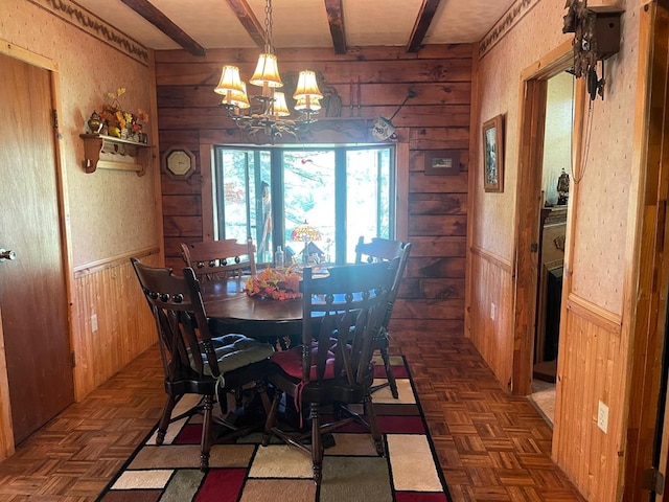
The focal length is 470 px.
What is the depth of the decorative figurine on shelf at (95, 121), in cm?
295.3
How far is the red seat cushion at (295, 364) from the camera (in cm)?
216.2
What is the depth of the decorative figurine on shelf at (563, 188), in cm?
329.3
